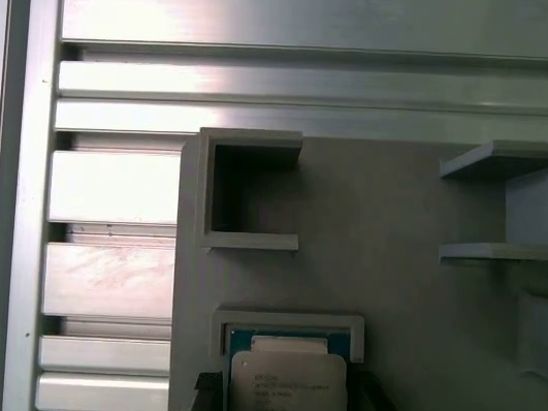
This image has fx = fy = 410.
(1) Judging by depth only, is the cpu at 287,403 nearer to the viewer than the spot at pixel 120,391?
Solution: yep
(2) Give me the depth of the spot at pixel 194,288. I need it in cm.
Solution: around 16.4 centimeters
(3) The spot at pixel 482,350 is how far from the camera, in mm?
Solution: around 165 millimeters
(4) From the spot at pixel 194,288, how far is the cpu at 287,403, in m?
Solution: around 0.057 meters
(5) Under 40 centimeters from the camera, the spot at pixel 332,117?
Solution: yep
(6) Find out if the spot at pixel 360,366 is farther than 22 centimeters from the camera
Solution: nope
